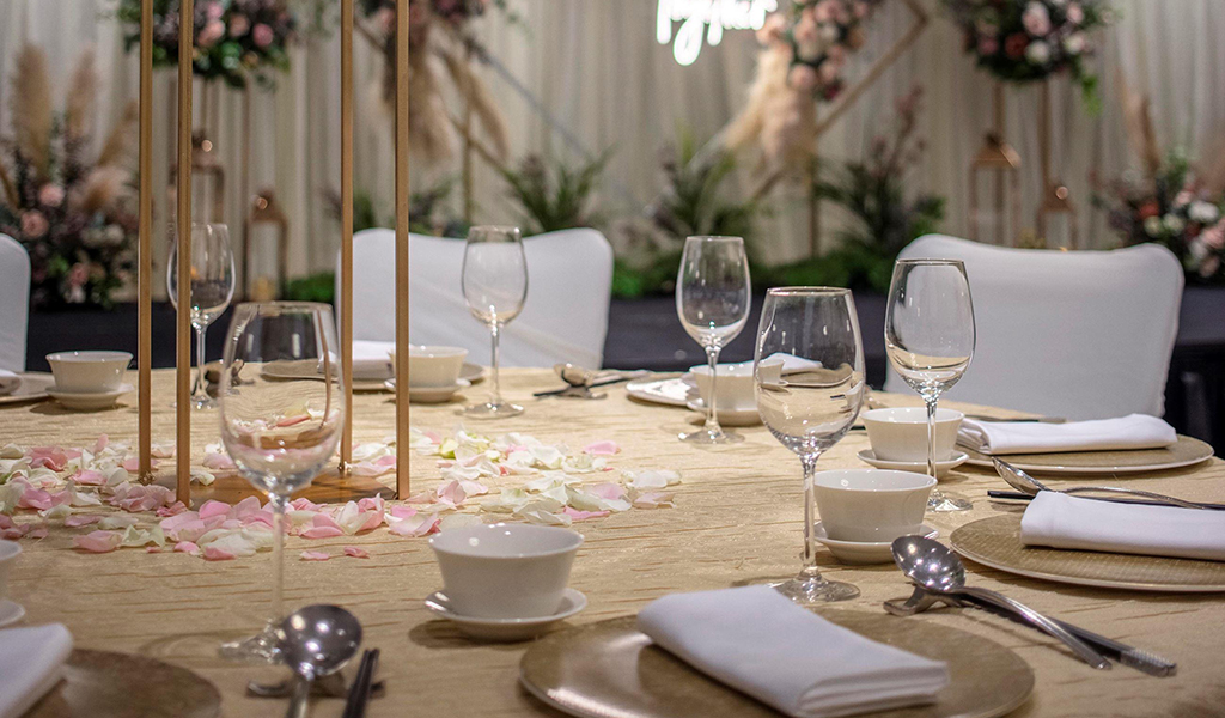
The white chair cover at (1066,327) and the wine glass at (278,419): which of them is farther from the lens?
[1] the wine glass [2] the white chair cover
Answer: 2
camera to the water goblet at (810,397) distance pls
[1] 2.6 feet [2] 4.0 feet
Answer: 2
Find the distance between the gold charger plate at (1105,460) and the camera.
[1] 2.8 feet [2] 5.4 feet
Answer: 2
